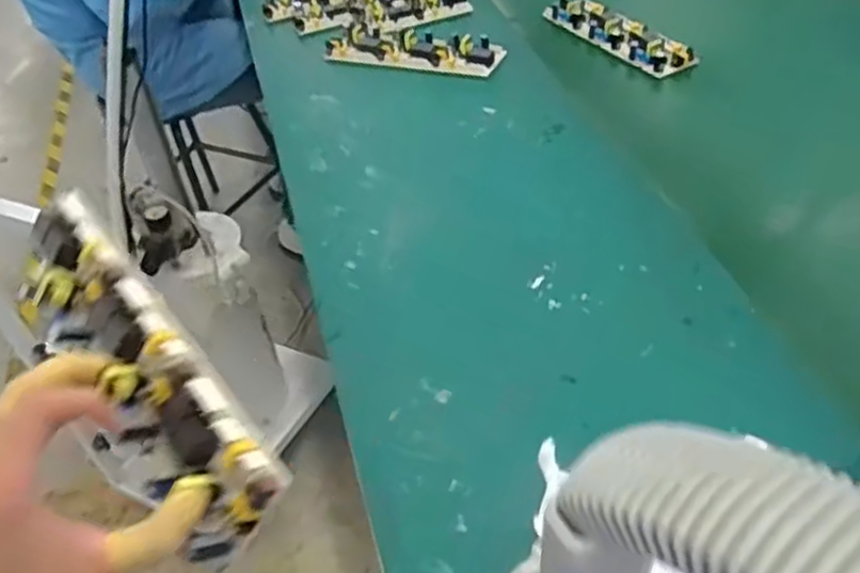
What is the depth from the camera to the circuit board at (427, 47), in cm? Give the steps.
Opposite edges: (327, 40), (504, 60)
Actual span parallel to the image plane ≈ 23.5 cm
Span in the image = sqrt((504 - 327)^2 + (60 - 40)^2) = 178 px
Focal length ≈ 780 px
Distance from the camera = focal length * actual span / span in the image = 780 * 23.5 / 178 = 103.0 cm
